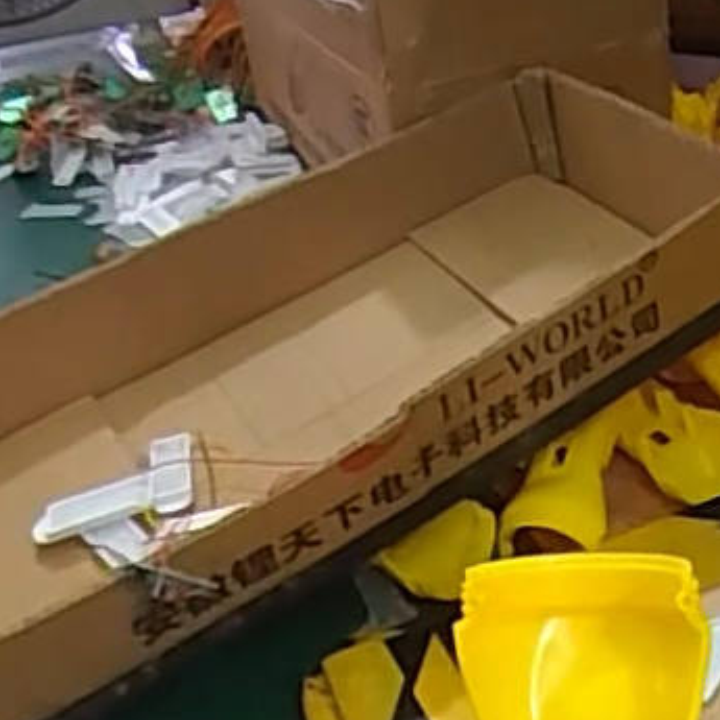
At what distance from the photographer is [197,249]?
27.65 inches

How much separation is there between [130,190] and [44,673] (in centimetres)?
58.8

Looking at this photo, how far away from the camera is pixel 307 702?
538mm

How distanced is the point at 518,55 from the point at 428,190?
102mm

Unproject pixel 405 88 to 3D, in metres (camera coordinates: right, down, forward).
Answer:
(0.027, -0.164, 0.728)

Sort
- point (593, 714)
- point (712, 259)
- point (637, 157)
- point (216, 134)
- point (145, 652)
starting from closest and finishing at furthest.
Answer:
point (593, 714) → point (145, 652) → point (712, 259) → point (637, 157) → point (216, 134)

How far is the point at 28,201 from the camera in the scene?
1.056 metres

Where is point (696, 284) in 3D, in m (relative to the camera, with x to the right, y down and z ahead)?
(0.164, -0.036, 0.590)

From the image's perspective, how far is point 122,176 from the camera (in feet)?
3.485

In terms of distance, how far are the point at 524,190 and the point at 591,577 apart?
50.5 centimetres

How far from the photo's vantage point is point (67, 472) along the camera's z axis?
0.662m

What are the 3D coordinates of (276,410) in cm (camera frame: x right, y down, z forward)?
(-4.3, 2.4, 66.5)

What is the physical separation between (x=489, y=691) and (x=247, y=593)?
27.3 cm

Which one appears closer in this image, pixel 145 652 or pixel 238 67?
pixel 145 652

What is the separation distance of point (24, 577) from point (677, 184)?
1.276ft

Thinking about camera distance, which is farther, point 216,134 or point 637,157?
point 216,134

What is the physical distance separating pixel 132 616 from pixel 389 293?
26.9 cm

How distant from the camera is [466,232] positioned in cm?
74.0

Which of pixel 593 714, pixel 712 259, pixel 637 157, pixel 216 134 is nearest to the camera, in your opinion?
pixel 593 714

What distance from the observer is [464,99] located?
2.414 feet

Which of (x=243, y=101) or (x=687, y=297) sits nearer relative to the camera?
(x=687, y=297)

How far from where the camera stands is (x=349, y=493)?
1.741 ft

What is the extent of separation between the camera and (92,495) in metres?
0.607
